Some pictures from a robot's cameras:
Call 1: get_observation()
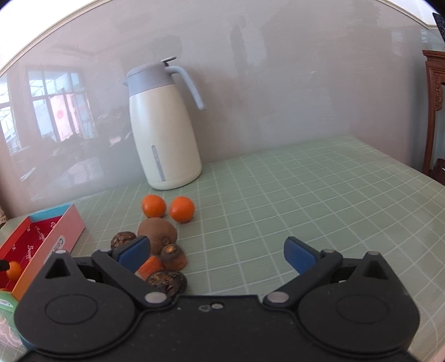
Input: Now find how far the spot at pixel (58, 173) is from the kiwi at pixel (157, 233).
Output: 506 mm.
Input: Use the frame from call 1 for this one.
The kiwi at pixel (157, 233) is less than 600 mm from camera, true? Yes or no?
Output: Yes.
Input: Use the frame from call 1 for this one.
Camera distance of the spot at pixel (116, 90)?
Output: 438 mm.
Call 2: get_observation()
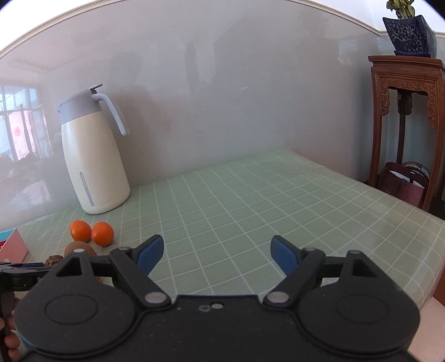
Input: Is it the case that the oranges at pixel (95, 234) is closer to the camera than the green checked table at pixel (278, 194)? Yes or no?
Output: Yes.
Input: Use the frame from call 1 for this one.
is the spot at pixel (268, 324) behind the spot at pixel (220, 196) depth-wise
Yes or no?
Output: No.
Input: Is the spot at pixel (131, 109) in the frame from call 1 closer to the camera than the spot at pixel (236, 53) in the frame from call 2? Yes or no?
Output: Yes.
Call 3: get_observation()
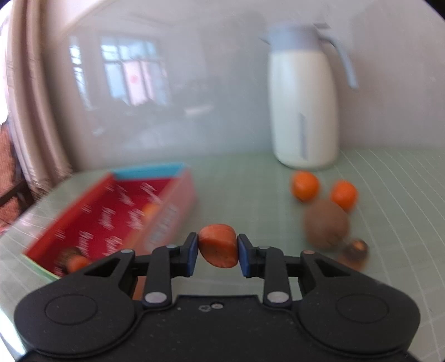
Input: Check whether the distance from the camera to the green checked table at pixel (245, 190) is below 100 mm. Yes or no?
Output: No.
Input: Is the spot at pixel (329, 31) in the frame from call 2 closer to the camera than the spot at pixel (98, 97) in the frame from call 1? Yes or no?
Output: No.
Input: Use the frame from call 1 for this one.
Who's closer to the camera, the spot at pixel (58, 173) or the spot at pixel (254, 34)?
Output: The spot at pixel (254, 34).
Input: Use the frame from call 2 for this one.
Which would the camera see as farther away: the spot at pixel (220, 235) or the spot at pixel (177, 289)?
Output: The spot at pixel (220, 235).
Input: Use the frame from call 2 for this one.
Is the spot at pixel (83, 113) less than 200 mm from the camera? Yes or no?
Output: No.
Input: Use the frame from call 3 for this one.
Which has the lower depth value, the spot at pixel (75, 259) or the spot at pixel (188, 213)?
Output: The spot at pixel (75, 259).
